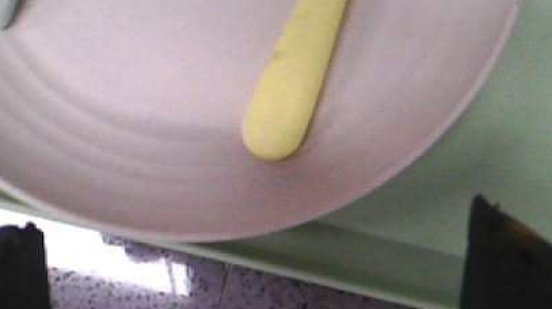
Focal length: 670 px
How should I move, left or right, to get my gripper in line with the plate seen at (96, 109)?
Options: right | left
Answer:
left
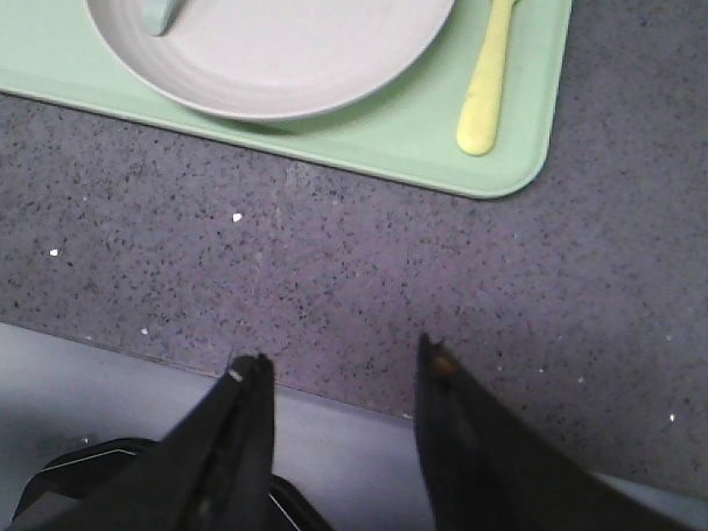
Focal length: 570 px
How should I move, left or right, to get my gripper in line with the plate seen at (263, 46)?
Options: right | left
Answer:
left
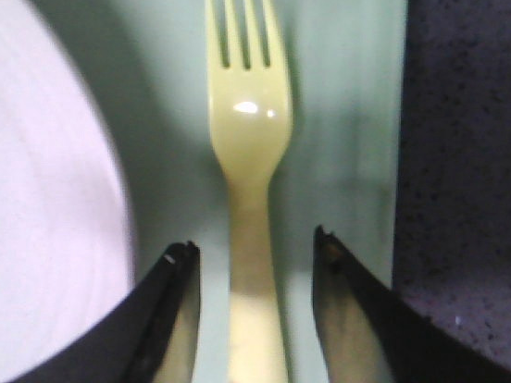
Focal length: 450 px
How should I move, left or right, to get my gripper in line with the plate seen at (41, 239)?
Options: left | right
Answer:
left
